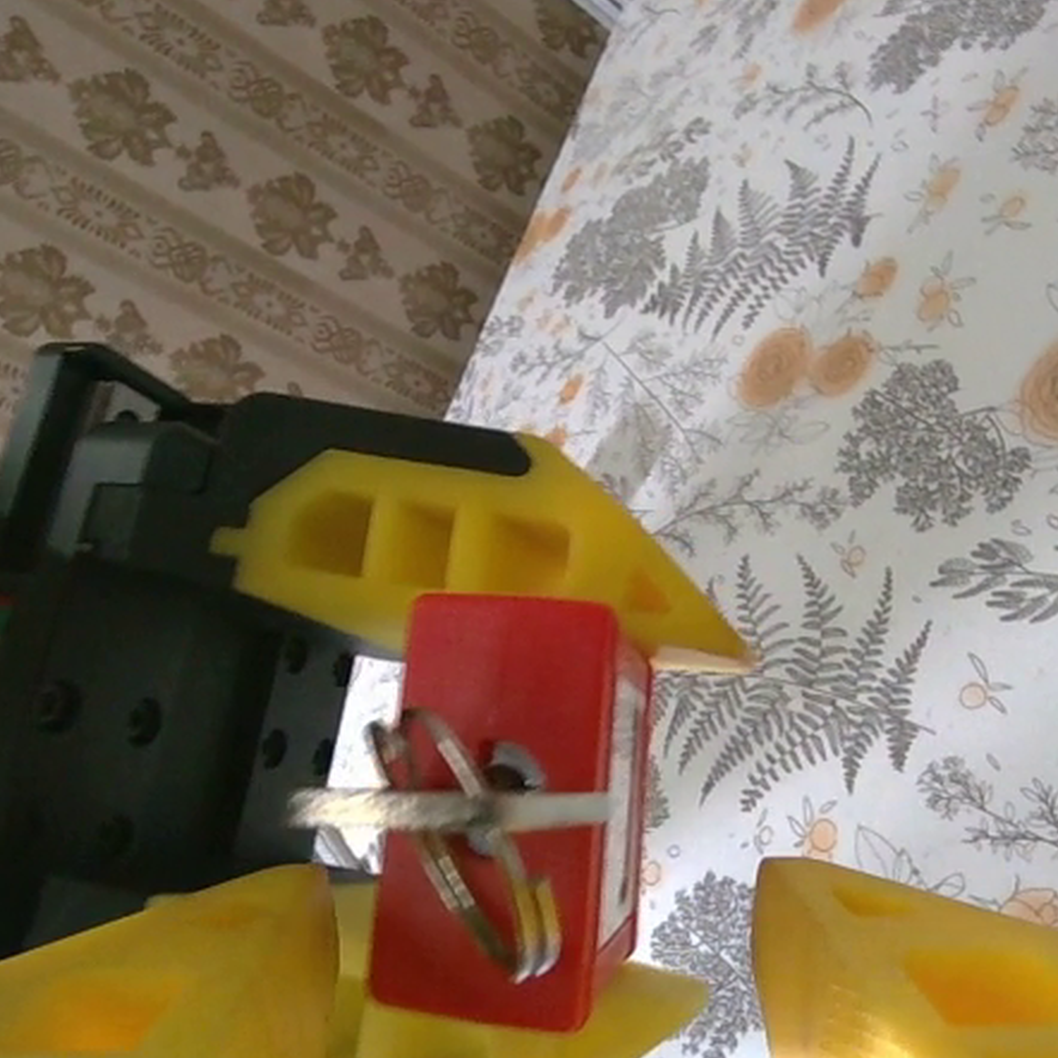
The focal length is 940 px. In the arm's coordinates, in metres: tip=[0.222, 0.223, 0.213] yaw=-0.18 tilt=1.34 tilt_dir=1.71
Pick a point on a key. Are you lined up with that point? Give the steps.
Key: at (453, 812)
Going straight down, the gripper lands at: (545, 908)
Error right in the image ≈ 0.011 m (measured in the arm's xy plane; from this camera angle, the point appears left of the landing spot)
Error up in the image ≈ 0.001 m
Image right, in the arm's axes = (cos(yaw), sin(yaw)) = (cos(-0.18), sin(-0.18)) = (0.984, -0.179)
Image up, in the arm's axes = (-sin(yaw), cos(yaw)) = (0.179, 0.984)
Move = error right × image right + error up × image up = 0.011 × (0.984, -0.179) + 0.001 × (0.179, 0.984) = (0.011, -0.001) m
Target = tip + move = (0.222, 0.223) + (0.011, -0.001) = (0.233, 0.222) m
Distance to move = √(0.011² + (-0.001)²) = 0.011 m
Lined up (within 0.02 m)? 0.011 < 0.02, so yes
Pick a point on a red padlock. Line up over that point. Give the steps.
Red padlock: at (506, 673)
Going straight down, the gripper lands at: (545, 908)
Error right in the image ≈ 0.014 m (measured in the arm's xy plane; from this camera angle, the point appears left of the landing spot)
Error up in the image ≈ 0.015 m
Image right, in the arm's axes = (cos(yaw), sin(yaw)) = (cos(-0.18), sin(-0.18)) = (0.984, -0.179)
Image up, in the arm's axes = (-sin(yaw), cos(yaw)) = (0.179, 0.984)
Move = error right × image right + error up × image up = 0.014 × (0.984, -0.179) + 0.015 × (0.179, 0.984) = (0.016, 0.012) m
Target = tip + move = (0.222, 0.223) + (0.016, 0.012) = (0.238, 0.235) m
Distance to move = √(0.016² + 0.012²) = 0.02000 m
Lined up before moving (within 0.02 m)? 0.02000 ≥ 0.02, so no
